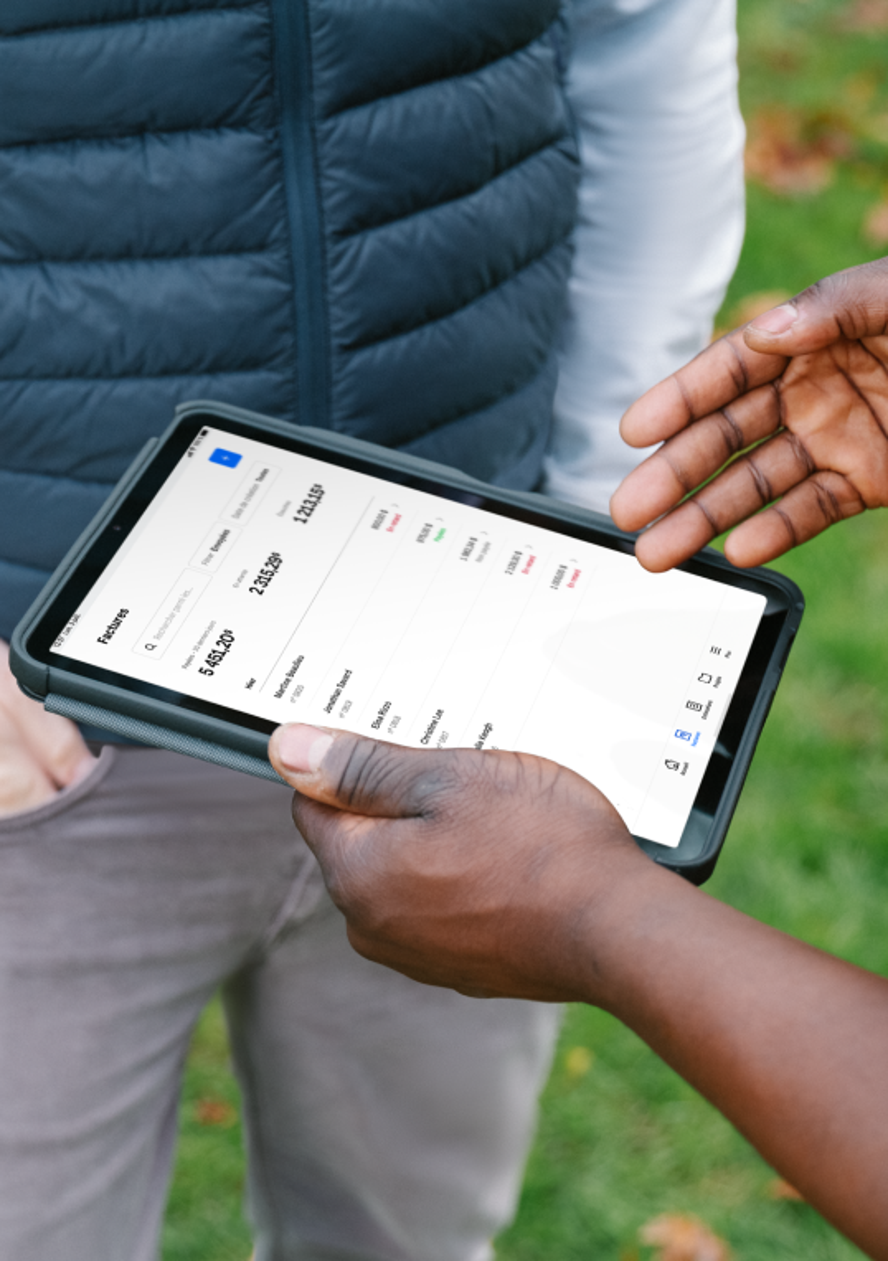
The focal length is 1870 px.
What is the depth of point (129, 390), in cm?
61.0
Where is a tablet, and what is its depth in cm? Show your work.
Location: (408, 623)
Endpoints: (65, 563), (771, 695)
Size in pixels = √((771 − 65)² + (695 − 563)²) = 718 px
True size ≈ 22.9 cm
Distance from the camera = focal length × true size / size in pixels = 1870 × 22.9 / 718 = 59.6 cm
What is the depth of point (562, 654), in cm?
59.4
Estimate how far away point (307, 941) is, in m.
0.711
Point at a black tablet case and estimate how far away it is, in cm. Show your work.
Location: (255, 743)
Endpoints: (23, 618), (783, 657)
Size in pixels = √((783 − 23)² + (657 − 618)²) = 761 px
True size ≈ 23.3 cm
Distance from the camera = focal length × true size / size in pixels = 1870 × 23.3 / 761 = 57.3 cm
